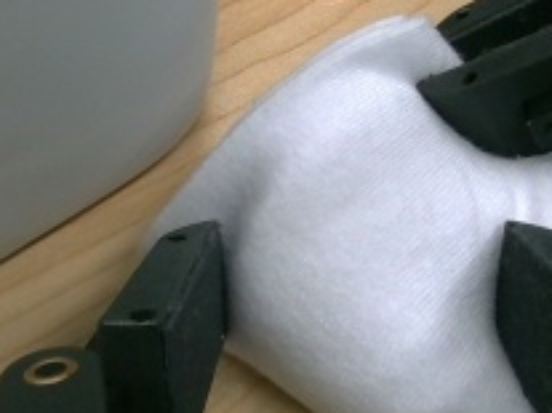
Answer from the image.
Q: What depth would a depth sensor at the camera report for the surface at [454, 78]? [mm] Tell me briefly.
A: 152 millimetres, roughly.
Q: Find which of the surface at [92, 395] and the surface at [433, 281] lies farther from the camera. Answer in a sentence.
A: That would be the surface at [433, 281].
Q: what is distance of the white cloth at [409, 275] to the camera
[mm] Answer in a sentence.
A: I'd estimate 128 millimetres.
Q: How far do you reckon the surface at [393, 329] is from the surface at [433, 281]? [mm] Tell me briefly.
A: 15 millimetres
